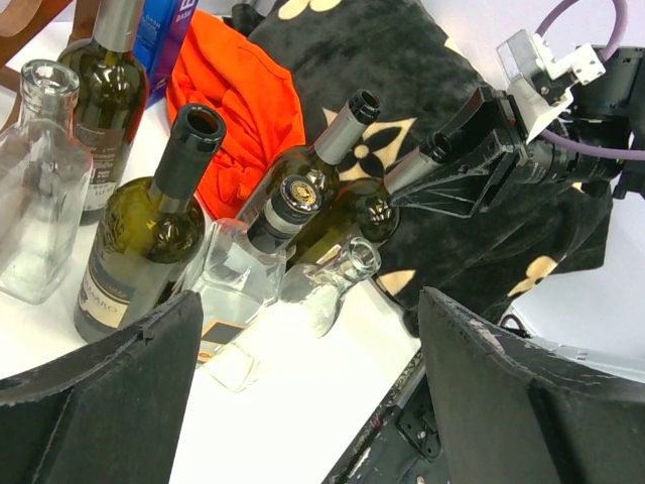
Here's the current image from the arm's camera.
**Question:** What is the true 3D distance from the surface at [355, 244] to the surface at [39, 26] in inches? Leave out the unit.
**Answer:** 10.5

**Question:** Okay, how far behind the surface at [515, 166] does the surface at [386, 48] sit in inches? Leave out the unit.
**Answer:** 8.9

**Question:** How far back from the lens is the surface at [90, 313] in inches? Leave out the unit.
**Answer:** 14.7

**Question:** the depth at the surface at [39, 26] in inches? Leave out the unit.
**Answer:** 11.6

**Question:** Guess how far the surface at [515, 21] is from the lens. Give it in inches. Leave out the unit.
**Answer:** 26.3

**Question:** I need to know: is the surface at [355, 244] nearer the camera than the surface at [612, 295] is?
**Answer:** yes

